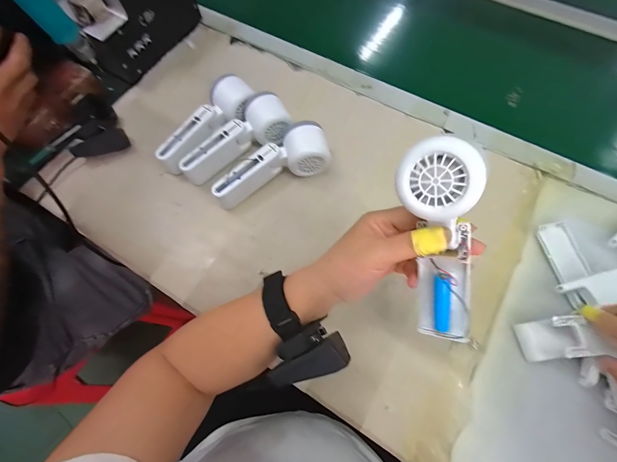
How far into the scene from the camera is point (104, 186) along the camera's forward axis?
407mm

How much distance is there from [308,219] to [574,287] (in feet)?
1.039

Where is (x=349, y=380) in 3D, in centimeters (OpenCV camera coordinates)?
(4.6, 16.5, 31.9)

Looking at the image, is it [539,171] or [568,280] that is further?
[539,171]

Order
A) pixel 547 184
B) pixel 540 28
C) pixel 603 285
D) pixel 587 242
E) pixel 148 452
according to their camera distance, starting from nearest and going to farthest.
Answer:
1. pixel 148 452
2. pixel 603 285
3. pixel 587 242
4. pixel 547 184
5. pixel 540 28

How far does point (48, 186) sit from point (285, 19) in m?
2.161

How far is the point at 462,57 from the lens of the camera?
131.8 cm

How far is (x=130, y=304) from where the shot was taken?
52.6 centimetres

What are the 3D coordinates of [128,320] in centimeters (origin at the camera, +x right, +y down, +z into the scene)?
(-32.3, 16.0, 51.8)

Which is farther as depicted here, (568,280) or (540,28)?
(540,28)

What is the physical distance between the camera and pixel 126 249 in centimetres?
38.2

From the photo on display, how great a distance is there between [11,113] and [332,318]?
48.2cm

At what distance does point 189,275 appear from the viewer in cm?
36.1

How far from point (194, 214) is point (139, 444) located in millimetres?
251

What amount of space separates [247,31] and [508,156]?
501 millimetres

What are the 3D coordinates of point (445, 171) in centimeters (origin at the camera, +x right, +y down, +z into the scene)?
(9.3, -4.0, 19.4)

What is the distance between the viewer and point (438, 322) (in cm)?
25.3

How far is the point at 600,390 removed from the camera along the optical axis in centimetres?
29.8

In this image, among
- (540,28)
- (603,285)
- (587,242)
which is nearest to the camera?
(603,285)

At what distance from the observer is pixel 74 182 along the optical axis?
0.411 meters

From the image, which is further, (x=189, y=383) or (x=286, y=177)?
(x=286, y=177)

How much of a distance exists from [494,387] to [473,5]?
1590 millimetres

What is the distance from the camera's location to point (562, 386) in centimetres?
30.6
